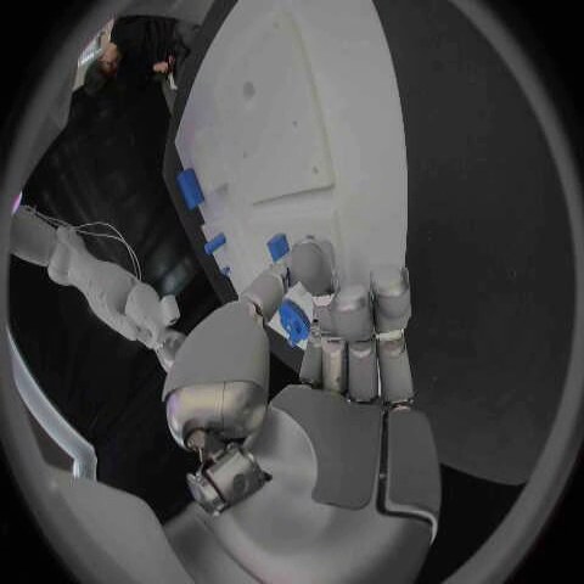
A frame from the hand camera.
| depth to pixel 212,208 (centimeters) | 26.0 |
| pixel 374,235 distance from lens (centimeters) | 11.0 |
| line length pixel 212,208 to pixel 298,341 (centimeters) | 23.8 |
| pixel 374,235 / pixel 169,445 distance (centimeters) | 108.7 |
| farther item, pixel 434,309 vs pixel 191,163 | pixel 191,163 |
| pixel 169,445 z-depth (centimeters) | 56.2 |
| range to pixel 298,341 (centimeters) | 25.3 |
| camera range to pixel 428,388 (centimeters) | 14.7 |
